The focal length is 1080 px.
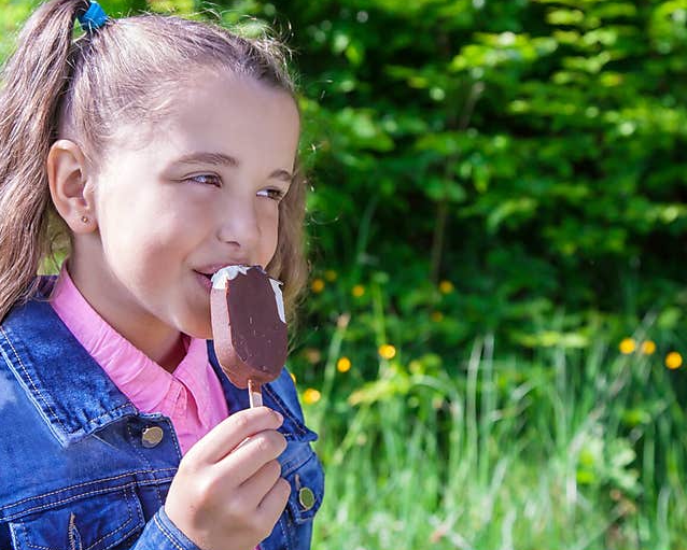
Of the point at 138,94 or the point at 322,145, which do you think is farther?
the point at 322,145

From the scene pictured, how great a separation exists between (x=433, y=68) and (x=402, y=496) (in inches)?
63.3

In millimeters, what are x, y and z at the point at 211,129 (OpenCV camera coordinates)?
(-171, -189, 1388)

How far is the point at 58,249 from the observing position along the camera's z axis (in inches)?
66.8

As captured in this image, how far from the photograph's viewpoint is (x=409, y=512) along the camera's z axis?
2.95m

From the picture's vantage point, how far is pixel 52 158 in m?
1.47

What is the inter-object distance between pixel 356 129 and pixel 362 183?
0.39m

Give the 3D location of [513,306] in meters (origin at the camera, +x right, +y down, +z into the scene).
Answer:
(0.59, 0.11, 3.79)

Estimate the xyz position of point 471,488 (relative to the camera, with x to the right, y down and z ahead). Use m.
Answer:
(0.36, 0.60, 3.06)

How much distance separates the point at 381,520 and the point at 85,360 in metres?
1.67

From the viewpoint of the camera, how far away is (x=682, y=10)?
3.87m

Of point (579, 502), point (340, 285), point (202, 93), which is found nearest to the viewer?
point (202, 93)

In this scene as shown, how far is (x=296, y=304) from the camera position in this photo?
2.36 m

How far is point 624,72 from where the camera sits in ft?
13.6

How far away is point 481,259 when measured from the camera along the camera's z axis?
4177 millimetres

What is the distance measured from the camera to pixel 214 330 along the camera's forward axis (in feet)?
4.41

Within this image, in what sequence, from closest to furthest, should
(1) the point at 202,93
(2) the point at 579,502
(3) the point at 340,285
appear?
(1) the point at 202,93 < (2) the point at 579,502 < (3) the point at 340,285

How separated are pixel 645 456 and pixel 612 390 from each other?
226 millimetres

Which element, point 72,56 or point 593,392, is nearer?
point 72,56

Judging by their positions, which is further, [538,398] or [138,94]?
[538,398]

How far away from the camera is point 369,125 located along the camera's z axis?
3538 mm

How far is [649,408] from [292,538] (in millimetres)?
2135

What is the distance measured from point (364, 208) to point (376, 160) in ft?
0.91
